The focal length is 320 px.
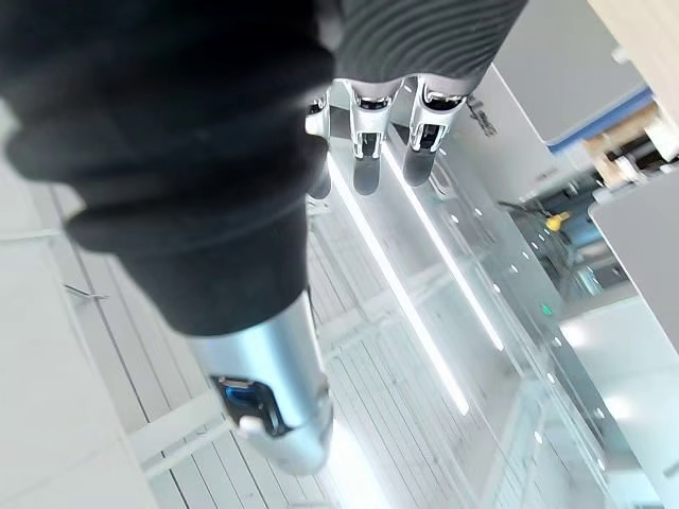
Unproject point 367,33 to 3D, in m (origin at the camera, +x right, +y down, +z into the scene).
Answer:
(0.009, -0.054, 0.075)

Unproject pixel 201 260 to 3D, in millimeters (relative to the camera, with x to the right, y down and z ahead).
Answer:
(-27, -1, 69)

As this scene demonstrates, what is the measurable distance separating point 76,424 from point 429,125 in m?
2.187

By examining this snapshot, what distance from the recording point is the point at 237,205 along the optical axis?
0.063 m

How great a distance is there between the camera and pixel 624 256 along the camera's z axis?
96.7 cm

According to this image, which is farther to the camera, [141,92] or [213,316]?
[213,316]

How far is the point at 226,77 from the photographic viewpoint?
0.174ft

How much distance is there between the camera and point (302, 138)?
67mm

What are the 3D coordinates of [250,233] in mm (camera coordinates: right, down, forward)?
(-17, -7, 70)

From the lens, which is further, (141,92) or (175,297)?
(175,297)

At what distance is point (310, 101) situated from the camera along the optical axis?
0.063 m

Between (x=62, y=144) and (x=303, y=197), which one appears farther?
(x=303, y=197)

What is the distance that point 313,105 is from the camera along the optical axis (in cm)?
13.0

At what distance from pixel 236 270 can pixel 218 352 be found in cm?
2.5

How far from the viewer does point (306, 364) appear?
0.095 m

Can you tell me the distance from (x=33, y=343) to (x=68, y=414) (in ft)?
1.436

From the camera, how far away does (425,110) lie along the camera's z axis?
13.6 cm

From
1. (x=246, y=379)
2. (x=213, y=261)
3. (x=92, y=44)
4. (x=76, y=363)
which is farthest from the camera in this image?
(x=76, y=363)

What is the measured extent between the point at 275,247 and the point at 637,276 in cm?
128.8

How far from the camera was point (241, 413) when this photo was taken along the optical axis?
0.097m

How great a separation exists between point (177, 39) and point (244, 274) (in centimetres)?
4.5

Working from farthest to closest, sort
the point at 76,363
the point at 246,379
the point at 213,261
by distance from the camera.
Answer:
1. the point at 76,363
2. the point at 246,379
3. the point at 213,261

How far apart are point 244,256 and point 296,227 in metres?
0.014
